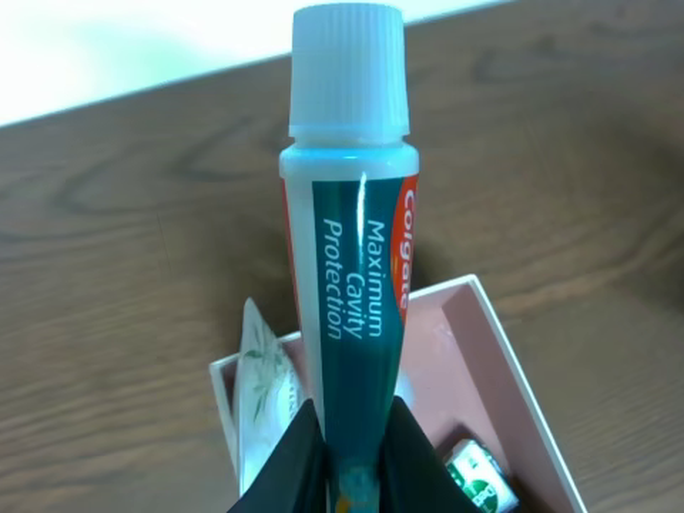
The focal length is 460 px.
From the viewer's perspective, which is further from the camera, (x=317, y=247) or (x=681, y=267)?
(x=681, y=267)

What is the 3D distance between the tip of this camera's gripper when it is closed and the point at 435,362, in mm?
315

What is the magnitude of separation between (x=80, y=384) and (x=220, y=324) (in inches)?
4.72

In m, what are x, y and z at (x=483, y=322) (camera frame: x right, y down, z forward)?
(0.101, 0.047, 0.329)

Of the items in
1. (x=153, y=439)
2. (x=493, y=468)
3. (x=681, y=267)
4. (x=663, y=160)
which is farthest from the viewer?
(x=663, y=160)

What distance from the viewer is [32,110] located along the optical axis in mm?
449

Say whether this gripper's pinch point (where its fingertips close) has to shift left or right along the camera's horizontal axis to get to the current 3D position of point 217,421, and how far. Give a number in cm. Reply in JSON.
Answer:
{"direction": "left", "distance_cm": 9.9}

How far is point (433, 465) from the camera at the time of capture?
0.06 meters

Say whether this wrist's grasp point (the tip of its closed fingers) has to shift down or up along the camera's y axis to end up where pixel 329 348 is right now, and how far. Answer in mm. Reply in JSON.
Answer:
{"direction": "up", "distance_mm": 21}

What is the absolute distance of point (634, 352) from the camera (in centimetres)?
40.7

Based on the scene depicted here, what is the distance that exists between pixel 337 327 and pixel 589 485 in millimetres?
402

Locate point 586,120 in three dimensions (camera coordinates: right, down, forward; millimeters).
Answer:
(262, -146, 492)

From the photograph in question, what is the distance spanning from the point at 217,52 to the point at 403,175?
0.47 m

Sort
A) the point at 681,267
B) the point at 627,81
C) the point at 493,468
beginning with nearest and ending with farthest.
1. the point at 493,468
2. the point at 681,267
3. the point at 627,81

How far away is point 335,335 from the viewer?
66 mm

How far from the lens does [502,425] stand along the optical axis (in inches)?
14.13

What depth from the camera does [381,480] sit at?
7.6cm

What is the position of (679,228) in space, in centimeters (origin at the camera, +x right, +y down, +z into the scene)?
(33.3, -2.7, 45.2)

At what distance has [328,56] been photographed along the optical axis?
61 millimetres

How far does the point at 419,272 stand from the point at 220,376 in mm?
206

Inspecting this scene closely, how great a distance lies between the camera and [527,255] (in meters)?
0.43

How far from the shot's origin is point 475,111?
48.9 centimetres

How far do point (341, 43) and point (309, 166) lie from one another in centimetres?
1.7

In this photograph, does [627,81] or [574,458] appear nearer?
[574,458]

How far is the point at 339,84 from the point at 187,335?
0.37m

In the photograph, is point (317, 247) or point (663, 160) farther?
point (663, 160)

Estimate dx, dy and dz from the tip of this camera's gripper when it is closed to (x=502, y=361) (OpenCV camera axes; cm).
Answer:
(11.2, 3.9, 22.5)
